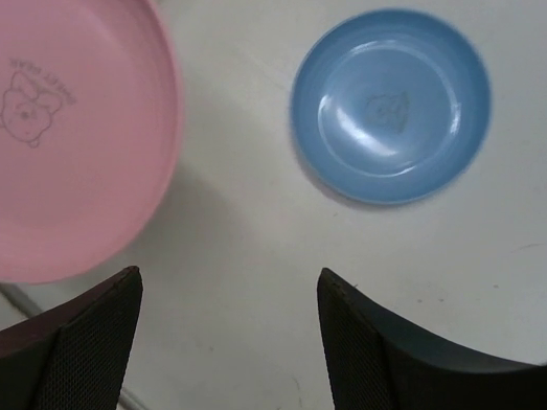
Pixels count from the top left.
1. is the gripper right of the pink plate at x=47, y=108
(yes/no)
Yes
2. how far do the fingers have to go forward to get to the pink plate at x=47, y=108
4.8 inches
